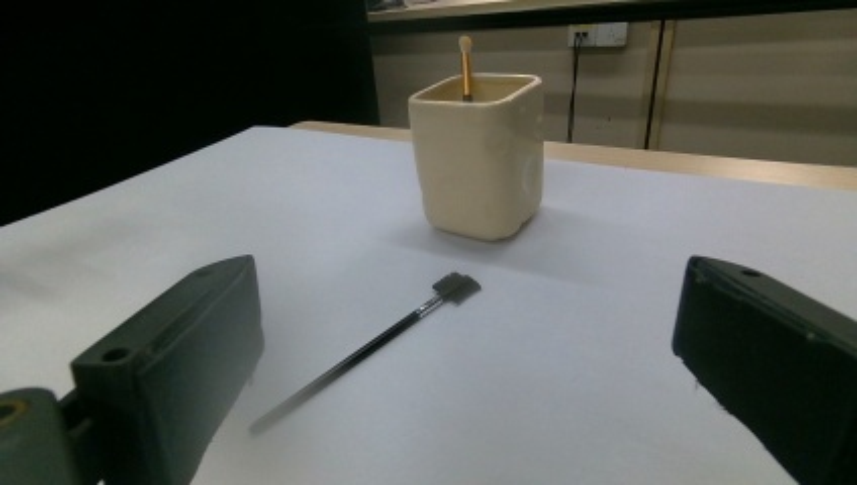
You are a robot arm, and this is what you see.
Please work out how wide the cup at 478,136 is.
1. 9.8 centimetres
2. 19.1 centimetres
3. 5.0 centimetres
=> 1
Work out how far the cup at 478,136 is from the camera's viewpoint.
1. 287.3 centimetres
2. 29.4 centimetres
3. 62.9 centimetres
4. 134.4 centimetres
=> 2
